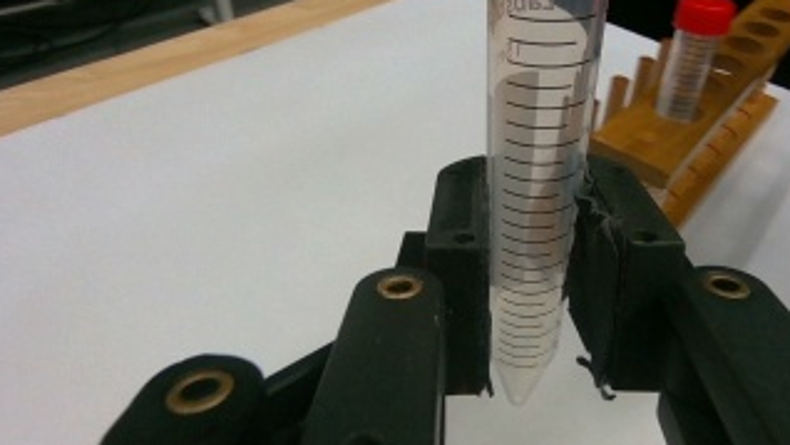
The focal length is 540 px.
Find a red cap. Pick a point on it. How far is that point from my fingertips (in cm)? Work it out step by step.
Where the fingertips would meet: at (529, 215), depth ≈ 11.2 cm
Red cap: at (704, 16), depth ≈ 20.7 cm
Ahead = object depth − fingertip depth = 20.7 − 11.2 = 9.5 cm
Right of the fingertips ≈ 7.7 cm
Down from the fingertips ≈ -7.1 cm
Straight-line distance = √(ahead² + right² + down²) = √(9.5² + 7.7² + (-7.1)²) = 14.1 cm
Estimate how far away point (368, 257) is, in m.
0.27
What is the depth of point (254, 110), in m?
0.36
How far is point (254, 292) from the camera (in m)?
0.25
